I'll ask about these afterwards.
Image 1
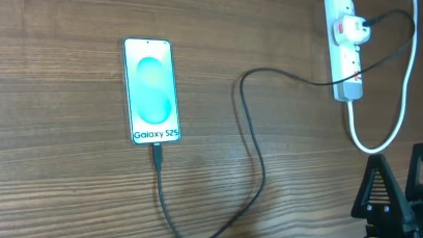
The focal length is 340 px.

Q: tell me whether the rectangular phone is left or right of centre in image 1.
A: Left.
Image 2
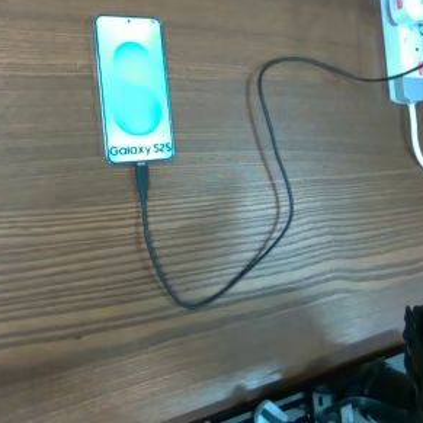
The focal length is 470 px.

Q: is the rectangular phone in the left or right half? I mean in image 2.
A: Left.
